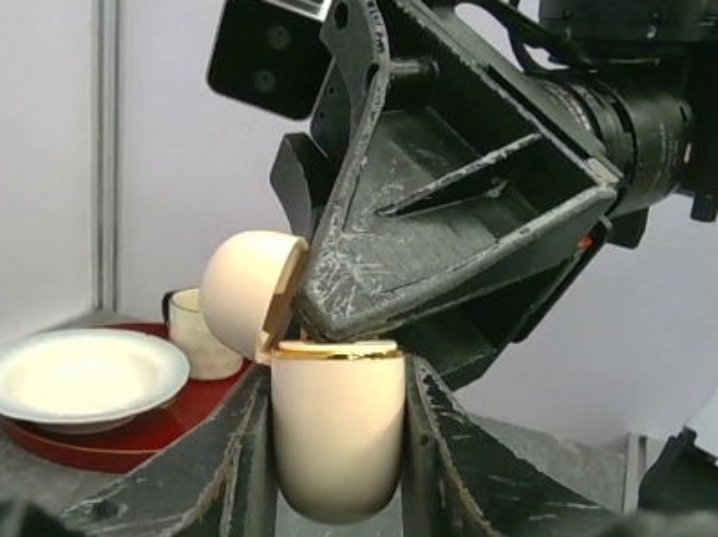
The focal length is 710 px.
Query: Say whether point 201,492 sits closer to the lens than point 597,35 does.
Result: Yes
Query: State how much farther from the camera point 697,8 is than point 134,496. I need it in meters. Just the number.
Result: 0.157
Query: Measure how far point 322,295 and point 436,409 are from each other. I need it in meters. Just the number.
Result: 0.030
